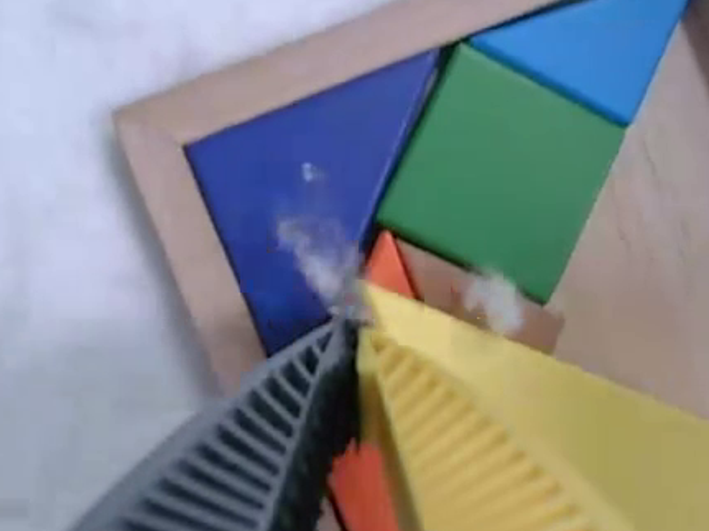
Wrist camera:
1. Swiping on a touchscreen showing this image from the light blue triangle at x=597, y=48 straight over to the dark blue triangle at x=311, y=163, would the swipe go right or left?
Left
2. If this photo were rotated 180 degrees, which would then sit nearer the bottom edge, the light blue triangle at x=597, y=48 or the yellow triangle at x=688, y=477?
The light blue triangle
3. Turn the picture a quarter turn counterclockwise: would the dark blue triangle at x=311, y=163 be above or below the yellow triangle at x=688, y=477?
Below
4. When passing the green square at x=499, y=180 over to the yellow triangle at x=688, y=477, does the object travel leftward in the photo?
No
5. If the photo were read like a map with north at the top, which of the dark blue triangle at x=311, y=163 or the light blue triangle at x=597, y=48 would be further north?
The light blue triangle
